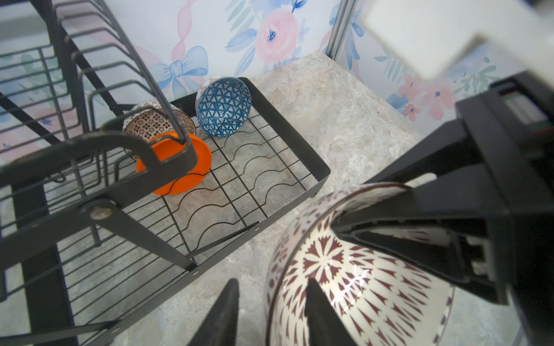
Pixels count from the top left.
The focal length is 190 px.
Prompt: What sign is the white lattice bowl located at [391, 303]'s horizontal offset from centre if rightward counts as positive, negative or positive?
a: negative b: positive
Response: b

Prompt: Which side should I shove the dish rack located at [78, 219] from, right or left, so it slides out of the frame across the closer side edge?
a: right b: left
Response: a

